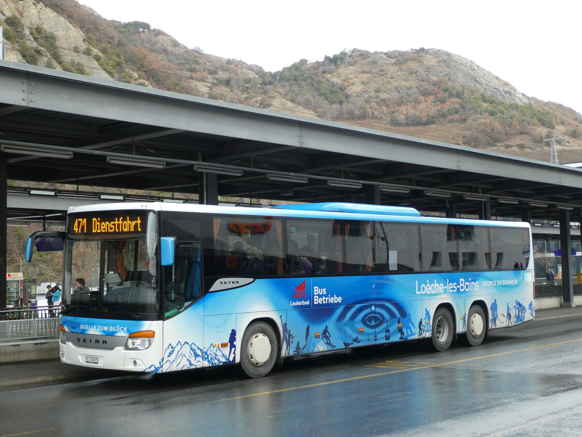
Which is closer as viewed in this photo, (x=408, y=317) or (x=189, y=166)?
(x=408, y=317)

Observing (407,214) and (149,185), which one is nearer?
(407,214)

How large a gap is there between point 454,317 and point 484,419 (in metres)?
9.04

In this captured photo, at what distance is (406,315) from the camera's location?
51.4 ft

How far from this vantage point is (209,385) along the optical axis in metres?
11.9

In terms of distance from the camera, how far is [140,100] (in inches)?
556

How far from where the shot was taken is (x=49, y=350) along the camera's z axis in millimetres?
15403

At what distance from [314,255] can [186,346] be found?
3.57m

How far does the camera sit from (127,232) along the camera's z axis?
452 inches

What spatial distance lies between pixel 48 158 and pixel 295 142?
717 cm

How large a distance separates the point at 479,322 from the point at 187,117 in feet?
31.1

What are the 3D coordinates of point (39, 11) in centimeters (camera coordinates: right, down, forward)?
(-2922, -2402, 7697)

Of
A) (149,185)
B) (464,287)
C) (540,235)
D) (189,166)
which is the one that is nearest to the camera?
(464,287)

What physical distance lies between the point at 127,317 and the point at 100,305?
637 millimetres

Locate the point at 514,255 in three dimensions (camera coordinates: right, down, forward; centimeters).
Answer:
(648, 107, 1909)

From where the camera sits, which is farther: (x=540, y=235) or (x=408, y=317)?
(x=540, y=235)

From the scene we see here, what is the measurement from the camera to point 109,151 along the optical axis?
15.3 metres

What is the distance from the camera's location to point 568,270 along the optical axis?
3317 cm

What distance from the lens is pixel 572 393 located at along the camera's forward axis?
32.0ft

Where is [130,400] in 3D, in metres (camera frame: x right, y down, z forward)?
(-2.55, 2.89, 10.50)

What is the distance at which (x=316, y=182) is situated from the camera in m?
24.7

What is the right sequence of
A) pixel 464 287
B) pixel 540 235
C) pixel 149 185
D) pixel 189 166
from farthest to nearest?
1. pixel 540 235
2. pixel 149 185
3. pixel 189 166
4. pixel 464 287

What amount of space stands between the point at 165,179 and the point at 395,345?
1076 centimetres
